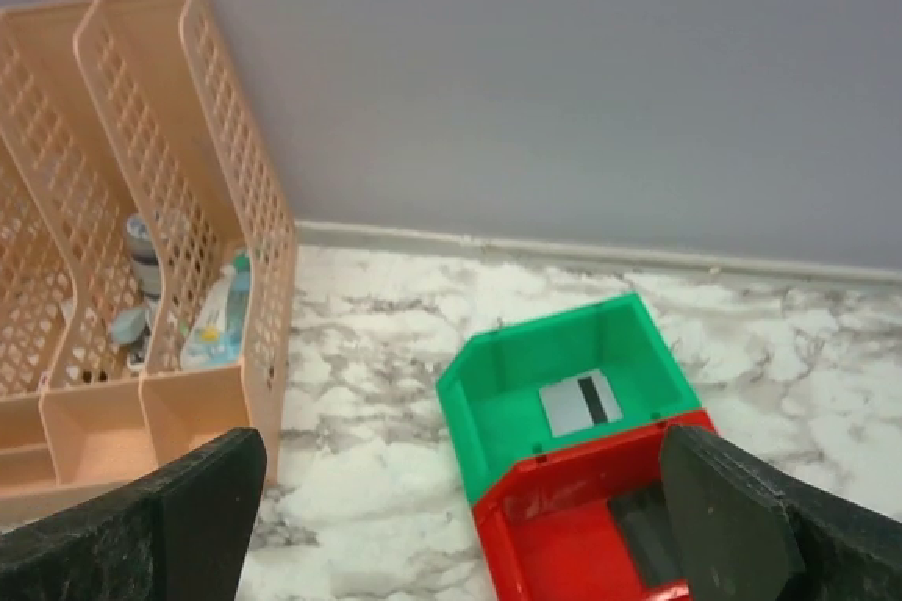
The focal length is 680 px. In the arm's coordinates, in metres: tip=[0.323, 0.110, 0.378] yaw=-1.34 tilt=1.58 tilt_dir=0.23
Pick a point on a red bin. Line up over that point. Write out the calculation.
Red bin: pixel (560, 553)
Going straight down, the gripper lands: below the image
Error right in the image ≈ 0.026 m
Error up in the image ≈ 0.131 m
Image right, in the arm's axes = (cos(yaw), sin(yaw)) = (cos(-1.34), sin(-1.34)) = (0.229, -0.973)
Image up, in the arm's axes = (-sin(yaw), cos(yaw)) = (0.973, 0.229)
Move = error right * image right + error up * image up = 0.026 * (0.229, -0.973) + 0.131 * (0.973, 0.229) = (0.133, 0.005) m
New position = tip + move = (0.323, 0.110) + (0.133, 0.005) = (0.456, 0.115) m
Length of the move = sqrt(0.133^2 + 0.005^2) = 0.133 m
Lined up to begin with (within 0.02 m)? 0.133 >= 0.02, so no
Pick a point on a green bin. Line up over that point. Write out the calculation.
Green bin: pixel (499, 398)
Going straight down, the gripper lands: below the image
Error right in the image ≈ -0.017 m
Error up in the image ≈ 0.273 m
Image right, in the arm's axes = (cos(yaw), sin(yaw)) = (cos(-1.34), sin(-1.34)) = (0.229, -0.973)
Image up, in the arm's axes = (-sin(yaw), cos(yaw)) = (0.973, 0.229)
Move = error right * image right + error up * image up = -0.017 * (0.229, -0.973) + 0.273 * (0.973, 0.229) = (0.262, 0.079) m
New position = tip + move = (0.323, 0.110) + (0.262, 0.079) = (0.585, 0.189) m
Length of the move = sqrt(0.262^2 + 0.079^2) = 0.274 m
Lined up to begin with (within 0.02 m)? 0.274 >= 0.02, so no
